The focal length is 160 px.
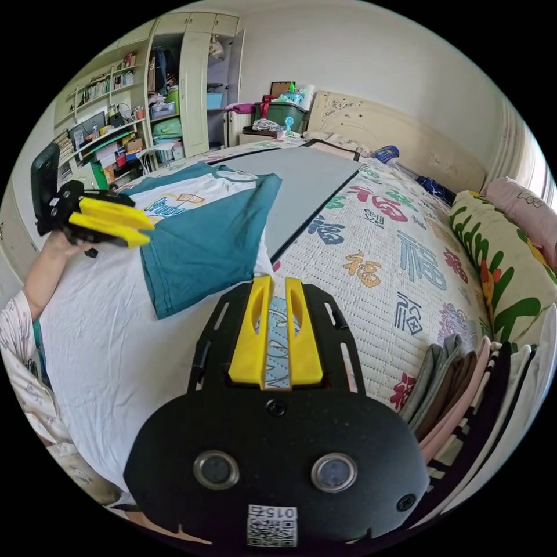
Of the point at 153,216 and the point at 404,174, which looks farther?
the point at 404,174

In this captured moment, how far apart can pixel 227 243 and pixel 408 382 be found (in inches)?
15.47

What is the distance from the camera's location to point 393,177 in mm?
948

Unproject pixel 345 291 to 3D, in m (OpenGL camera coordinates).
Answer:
(0.123, -0.014, -0.272)

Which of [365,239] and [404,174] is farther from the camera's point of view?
[404,174]

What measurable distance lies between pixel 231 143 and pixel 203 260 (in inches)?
117.22

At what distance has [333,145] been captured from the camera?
1.387 metres

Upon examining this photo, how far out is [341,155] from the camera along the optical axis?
45.77 inches

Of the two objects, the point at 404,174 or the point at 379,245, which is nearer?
the point at 379,245

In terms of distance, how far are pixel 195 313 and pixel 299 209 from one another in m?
0.352

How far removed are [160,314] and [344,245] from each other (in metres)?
0.376

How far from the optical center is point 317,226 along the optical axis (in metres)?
0.372

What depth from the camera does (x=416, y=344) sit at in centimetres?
21.6

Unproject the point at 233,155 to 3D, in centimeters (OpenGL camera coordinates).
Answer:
(-25.6, 78.4, -81.4)

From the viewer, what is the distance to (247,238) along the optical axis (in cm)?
30.3

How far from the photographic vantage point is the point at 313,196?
463mm

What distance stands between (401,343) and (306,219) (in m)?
0.336

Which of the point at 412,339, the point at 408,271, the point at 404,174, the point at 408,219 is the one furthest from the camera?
the point at 404,174

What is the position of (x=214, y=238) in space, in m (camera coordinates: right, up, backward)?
(-0.117, 0.086, -0.298)

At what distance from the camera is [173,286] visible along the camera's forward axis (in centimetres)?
23.1

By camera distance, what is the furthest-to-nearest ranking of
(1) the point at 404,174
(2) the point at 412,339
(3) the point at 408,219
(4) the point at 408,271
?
(1) the point at 404,174
(3) the point at 408,219
(4) the point at 408,271
(2) the point at 412,339

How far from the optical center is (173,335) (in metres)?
0.199

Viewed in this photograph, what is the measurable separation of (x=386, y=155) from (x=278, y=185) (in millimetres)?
2202
